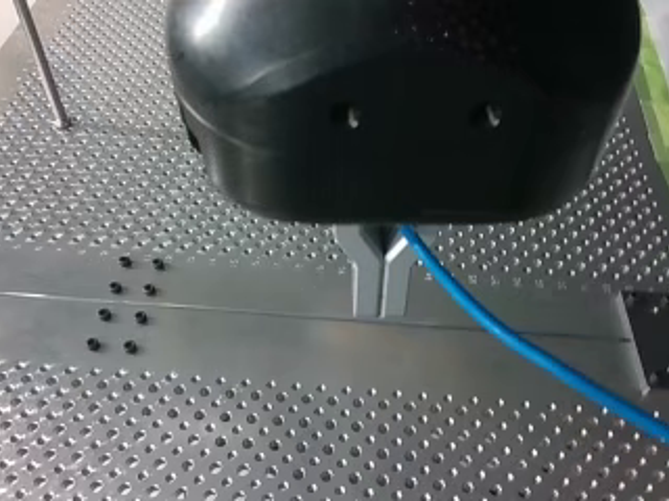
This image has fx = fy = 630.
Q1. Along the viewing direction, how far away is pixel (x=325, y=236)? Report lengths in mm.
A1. 609 millimeters.

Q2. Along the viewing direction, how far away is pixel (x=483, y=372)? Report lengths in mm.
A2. 513 millimeters.

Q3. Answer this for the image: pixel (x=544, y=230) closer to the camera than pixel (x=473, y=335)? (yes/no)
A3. No.

